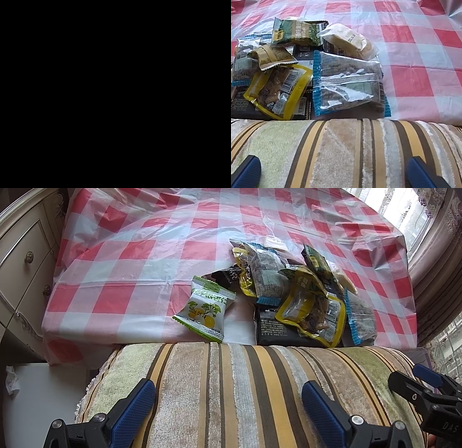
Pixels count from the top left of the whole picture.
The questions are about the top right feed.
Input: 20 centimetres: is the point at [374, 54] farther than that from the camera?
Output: Yes.
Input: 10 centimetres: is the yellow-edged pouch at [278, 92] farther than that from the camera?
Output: Yes.
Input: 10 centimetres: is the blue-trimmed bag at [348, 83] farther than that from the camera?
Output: Yes.
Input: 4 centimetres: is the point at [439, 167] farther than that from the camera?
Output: Yes.
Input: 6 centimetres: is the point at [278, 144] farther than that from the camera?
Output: Yes.
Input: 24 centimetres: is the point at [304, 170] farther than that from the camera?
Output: No.
